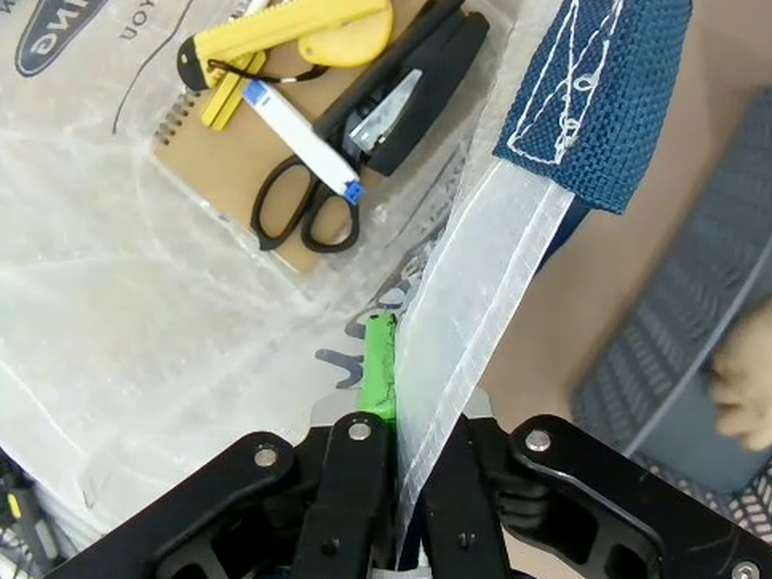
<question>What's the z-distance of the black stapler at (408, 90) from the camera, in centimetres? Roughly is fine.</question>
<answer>24 cm</answer>
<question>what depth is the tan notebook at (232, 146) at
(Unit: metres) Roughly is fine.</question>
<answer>0.28 m</answer>
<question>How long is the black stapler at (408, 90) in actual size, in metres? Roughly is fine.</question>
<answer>0.08 m</answer>
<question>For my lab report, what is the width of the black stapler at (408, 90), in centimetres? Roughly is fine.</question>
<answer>3 cm</answer>
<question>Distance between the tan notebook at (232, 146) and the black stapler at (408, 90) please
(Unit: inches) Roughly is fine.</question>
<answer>4 in</answer>
